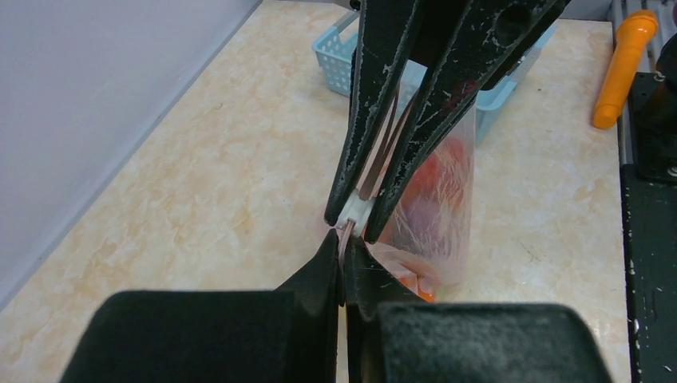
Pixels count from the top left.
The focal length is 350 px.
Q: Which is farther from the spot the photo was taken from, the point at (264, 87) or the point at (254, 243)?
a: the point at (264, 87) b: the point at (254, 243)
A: a
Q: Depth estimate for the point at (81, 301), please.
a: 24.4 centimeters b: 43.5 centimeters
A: b
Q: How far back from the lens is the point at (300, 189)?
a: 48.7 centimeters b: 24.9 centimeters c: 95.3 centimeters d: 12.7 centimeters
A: a
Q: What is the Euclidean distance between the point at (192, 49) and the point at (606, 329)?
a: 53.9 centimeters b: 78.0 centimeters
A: b
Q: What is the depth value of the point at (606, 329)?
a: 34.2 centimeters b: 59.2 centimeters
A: a
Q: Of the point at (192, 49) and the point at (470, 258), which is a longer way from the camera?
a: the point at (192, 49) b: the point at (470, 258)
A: a
